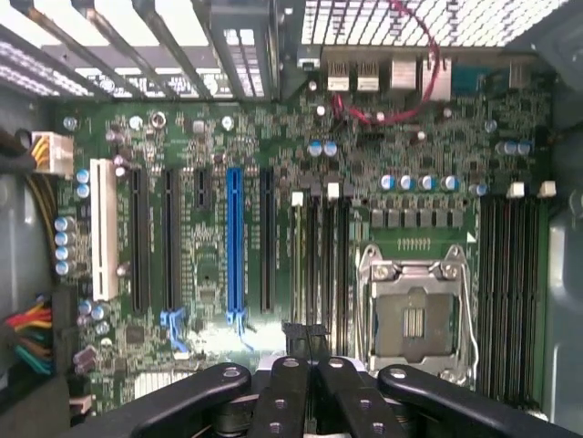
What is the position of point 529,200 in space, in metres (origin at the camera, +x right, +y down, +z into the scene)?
(0.151, -0.014, 0.224)

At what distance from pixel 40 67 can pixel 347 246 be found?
0.192 metres

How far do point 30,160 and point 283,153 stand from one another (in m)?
0.141

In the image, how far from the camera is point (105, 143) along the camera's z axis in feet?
0.746

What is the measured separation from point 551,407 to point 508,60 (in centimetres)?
22.3

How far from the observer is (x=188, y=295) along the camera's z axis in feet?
0.766

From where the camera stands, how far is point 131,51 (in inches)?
6.10

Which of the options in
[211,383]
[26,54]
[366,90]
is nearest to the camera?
[211,383]

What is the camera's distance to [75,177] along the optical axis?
8.97 inches

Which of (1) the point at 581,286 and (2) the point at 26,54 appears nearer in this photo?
(2) the point at 26,54

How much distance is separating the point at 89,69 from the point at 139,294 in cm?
12.9

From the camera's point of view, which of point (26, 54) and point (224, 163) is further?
point (224, 163)

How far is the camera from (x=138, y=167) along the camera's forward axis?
226 mm

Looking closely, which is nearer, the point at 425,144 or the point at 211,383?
the point at 211,383

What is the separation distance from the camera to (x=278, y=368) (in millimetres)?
105

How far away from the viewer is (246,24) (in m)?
0.129

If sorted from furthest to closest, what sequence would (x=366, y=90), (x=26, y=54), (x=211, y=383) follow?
(x=366, y=90) → (x=26, y=54) → (x=211, y=383)

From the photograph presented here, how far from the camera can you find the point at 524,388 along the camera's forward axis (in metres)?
0.237

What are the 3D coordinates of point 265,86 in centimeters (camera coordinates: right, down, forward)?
(-1.4, -7.6, 20.0)

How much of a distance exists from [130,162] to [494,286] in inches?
9.85

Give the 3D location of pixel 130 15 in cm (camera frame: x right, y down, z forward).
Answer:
(-5.7, -7.4, 12.7)

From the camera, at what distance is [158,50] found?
0.510 ft

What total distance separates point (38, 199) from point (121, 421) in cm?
19.3
